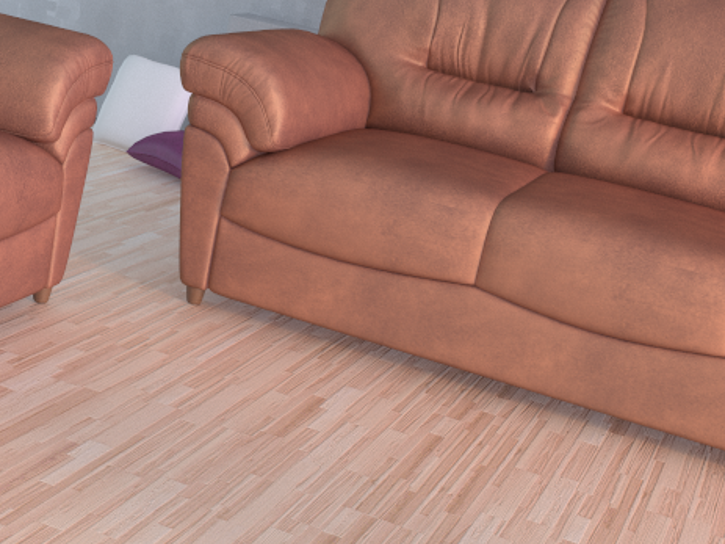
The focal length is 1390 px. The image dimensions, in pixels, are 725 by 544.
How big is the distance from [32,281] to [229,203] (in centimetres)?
52

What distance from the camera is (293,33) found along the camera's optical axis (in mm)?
3673

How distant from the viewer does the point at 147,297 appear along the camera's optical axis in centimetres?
342

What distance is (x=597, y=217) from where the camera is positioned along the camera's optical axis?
124 inches

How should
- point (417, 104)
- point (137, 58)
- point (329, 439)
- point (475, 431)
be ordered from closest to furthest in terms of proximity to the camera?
point (329, 439) < point (475, 431) < point (417, 104) < point (137, 58)

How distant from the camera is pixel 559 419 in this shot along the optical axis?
319 cm

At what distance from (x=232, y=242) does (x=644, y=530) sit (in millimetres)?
1214

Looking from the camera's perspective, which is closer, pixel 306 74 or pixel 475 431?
pixel 475 431

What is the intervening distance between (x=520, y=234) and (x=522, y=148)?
2.04 ft

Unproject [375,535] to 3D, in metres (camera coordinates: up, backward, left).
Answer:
(-0.46, -2.41, -0.02)

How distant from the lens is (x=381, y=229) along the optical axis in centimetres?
319

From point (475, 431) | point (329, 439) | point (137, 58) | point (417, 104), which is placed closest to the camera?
point (329, 439)

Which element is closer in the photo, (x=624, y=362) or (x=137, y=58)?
(x=624, y=362)

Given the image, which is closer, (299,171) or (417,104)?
(299,171)

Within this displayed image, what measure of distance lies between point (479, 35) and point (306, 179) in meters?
0.81

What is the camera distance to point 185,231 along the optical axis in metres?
3.38

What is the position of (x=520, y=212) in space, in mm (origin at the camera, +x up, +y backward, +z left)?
(129, -3134, -346)

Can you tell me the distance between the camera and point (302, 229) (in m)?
3.26

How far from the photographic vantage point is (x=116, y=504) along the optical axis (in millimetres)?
2307

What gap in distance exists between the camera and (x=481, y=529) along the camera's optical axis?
2.53m

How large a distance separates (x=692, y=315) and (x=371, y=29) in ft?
4.32

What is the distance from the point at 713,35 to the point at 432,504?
5.35 feet

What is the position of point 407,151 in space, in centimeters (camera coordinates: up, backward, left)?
(29, -346, -11)
